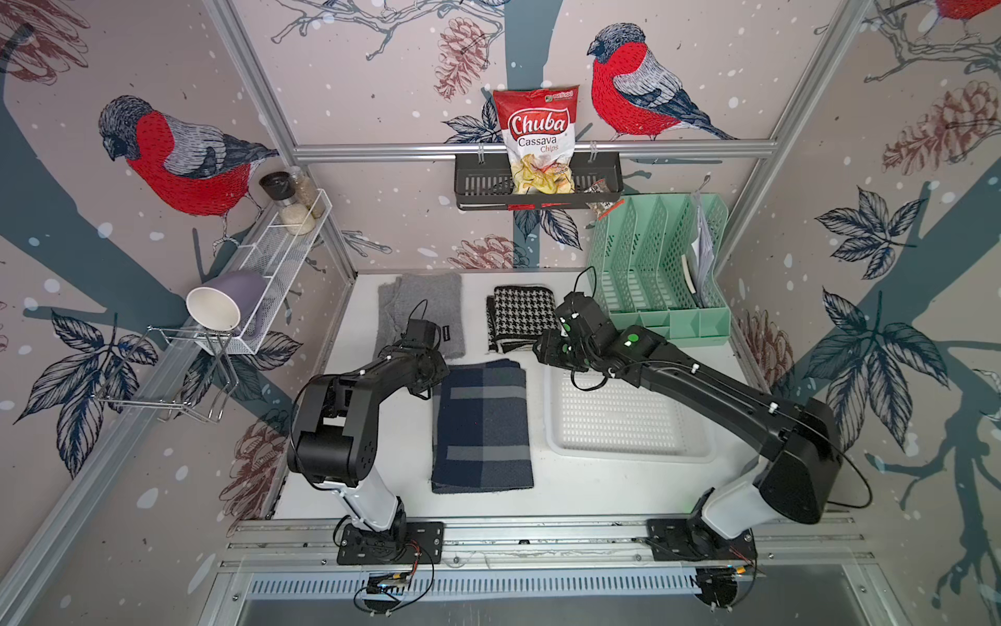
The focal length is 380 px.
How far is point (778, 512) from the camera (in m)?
0.474
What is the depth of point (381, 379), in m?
0.567
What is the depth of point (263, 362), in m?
0.869
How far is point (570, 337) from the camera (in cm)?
62.6
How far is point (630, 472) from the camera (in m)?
0.827
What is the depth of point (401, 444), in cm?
87.7
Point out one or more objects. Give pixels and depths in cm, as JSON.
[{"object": "navy plaid folded scarf", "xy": [483, 445], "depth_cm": 85.7}, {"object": "wire cup holder", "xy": [174, 371], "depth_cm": 59.8}, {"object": "Chuba cassava chips bag", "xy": [542, 157], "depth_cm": 86.6}, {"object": "glass jar on shelf", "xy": [305, 191], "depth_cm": 86.5}, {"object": "black lid spice jar", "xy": [281, 187], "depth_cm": 79.3}, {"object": "purple cup", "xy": [220, 303], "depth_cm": 62.1}]
